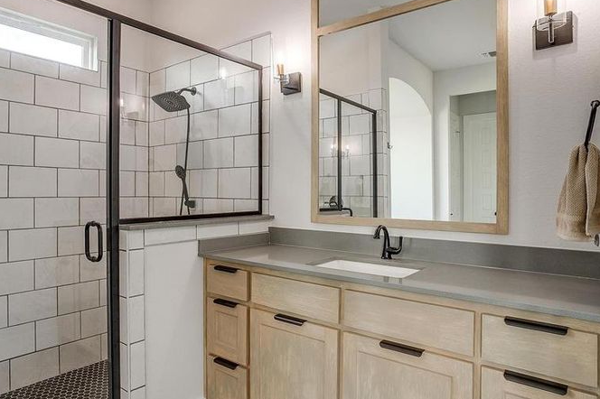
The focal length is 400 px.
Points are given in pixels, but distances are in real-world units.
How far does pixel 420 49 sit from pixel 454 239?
914 millimetres

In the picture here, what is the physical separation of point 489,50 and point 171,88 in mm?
1475

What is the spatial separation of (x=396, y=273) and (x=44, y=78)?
168 cm

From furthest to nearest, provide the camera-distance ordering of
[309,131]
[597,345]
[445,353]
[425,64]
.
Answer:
1. [309,131]
2. [425,64]
3. [445,353]
4. [597,345]

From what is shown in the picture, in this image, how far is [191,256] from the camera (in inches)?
78.9

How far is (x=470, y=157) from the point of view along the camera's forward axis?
6.12ft

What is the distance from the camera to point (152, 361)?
182 cm

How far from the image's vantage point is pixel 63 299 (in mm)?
1616

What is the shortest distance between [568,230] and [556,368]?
0.42 metres

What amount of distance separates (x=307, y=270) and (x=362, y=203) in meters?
0.64

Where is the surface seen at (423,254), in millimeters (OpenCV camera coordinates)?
(575, 260, 1974)

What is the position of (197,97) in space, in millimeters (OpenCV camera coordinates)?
(-563, -557, 2131)

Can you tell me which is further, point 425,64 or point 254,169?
point 254,169

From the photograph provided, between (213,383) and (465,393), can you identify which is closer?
(465,393)

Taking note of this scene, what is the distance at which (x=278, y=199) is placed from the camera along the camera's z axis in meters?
2.47

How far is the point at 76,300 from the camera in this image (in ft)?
5.40

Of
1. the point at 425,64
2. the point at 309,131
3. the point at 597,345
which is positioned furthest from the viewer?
the point at 309,131

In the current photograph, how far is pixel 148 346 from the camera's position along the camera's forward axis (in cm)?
181

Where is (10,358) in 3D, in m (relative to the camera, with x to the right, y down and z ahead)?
(-1.20, 0.66, 1.55)

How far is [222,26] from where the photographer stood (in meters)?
2.76

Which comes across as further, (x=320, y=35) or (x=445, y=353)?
(x=320, y=35)

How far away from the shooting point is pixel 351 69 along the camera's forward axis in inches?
87.5

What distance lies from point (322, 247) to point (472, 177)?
2.79 feet
